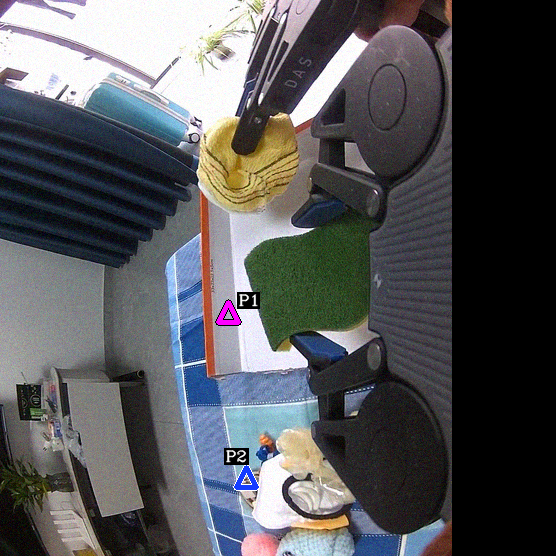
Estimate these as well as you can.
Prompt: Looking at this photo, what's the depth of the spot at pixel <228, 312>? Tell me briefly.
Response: The z-distance from the camera to the spot at pixel <228, 312> is 29 centimeters.

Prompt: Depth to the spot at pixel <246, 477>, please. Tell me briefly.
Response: The estimated depth of the spot at pixel <246, 477> from the camera is 24 centimeters.

